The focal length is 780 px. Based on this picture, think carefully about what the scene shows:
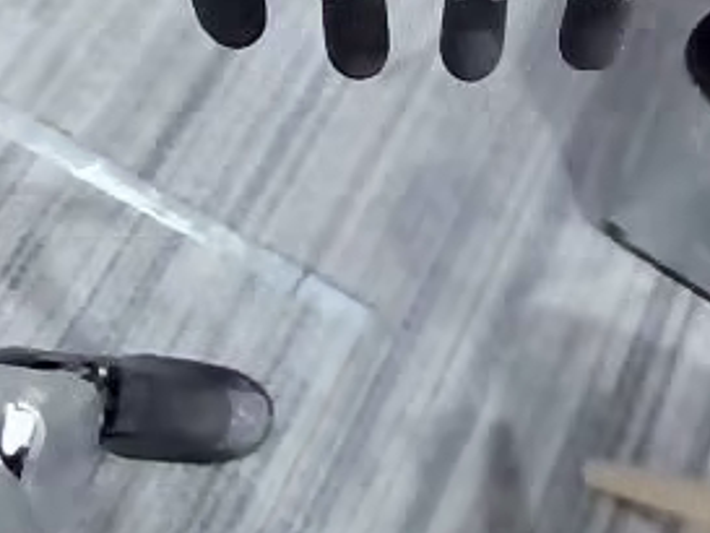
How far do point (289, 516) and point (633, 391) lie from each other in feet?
0.94

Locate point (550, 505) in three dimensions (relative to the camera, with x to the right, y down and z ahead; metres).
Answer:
(0.153, 0.186, 0.616)

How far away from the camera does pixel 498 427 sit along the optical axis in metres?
0.62

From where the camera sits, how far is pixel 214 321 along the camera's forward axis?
596mm

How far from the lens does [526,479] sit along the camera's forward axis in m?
0.62

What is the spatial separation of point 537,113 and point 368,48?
505 millimetres

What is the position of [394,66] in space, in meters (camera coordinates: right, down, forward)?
(0.031, -0.165, 0.639)

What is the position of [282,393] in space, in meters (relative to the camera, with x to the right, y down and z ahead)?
(-0.049, 0.090, 0.597)

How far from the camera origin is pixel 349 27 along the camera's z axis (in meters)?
0.17

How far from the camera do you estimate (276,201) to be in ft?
2.01

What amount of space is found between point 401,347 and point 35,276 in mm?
255

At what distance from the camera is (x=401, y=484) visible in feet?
1.98

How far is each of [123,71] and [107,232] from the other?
119 millimetres

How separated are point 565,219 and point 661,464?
21.8 cm

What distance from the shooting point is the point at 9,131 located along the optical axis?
59.0 cm

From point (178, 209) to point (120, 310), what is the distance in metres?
0.08

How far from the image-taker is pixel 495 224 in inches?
25.04

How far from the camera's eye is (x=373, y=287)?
2.017 feet
